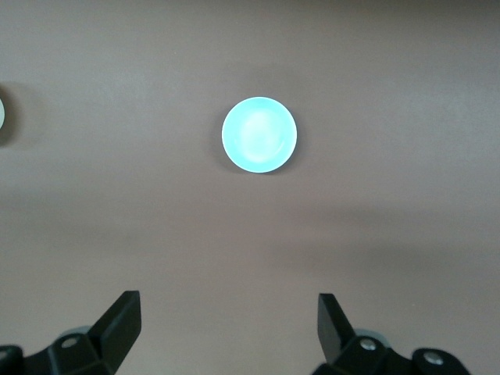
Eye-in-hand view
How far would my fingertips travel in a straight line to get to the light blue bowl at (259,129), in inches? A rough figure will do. 15 inches
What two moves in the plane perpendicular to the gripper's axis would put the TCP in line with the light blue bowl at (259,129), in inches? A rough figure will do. right 1 inch, up 5 inches
